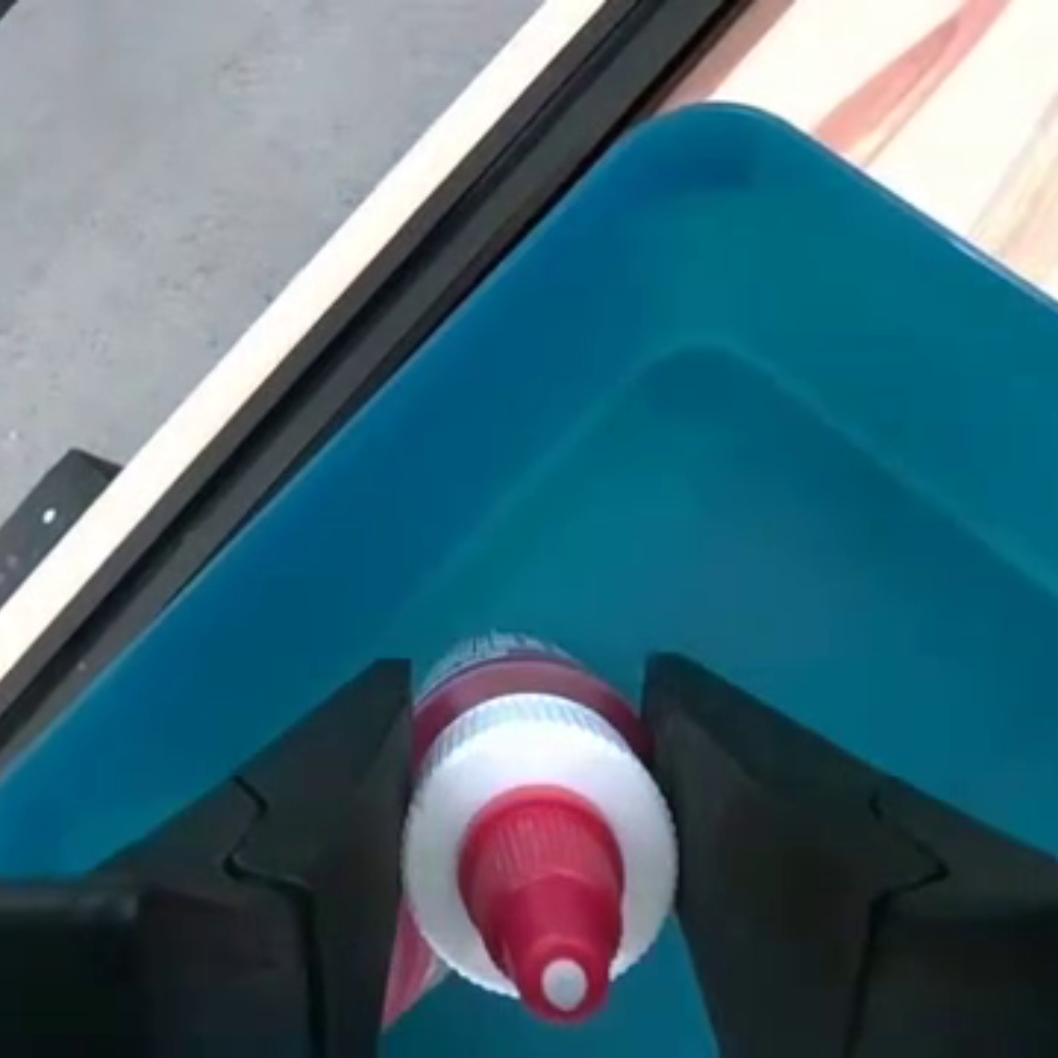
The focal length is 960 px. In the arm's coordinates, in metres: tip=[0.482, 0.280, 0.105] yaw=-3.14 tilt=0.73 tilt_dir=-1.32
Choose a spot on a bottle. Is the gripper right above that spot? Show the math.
Bottle: pixel (515, 809)
Spot straight below the gripper: (538, 703)
Offset right in the image ≈ 0.000 m
Offset up in the image ≈ -0.014 m
Image right, in the arm's axes = (cos(yaw), sin(yaw)) = (cos(-3.14), sin(-3.14)) = (-1.000, -0.002)
Image up, in the arm's axes = (-sin(yaw), cos(yaw)) = (0.002, -1.000)
Move = offset right × image right + offset up × image up = 0.000 × (-1.000, -0.002) + (-0.014) × (0.002, -1.000) = (0.000, 0.014) m
Goal = tip + move = (0.482, 0.280) + (0.000, 0.014) = (0.482, 0.294) m
Distance to move = √(0.000² + 0.014²) = 0.014 m
Lined up (within 0.02 m)? 0.014 < 0.02, so yes
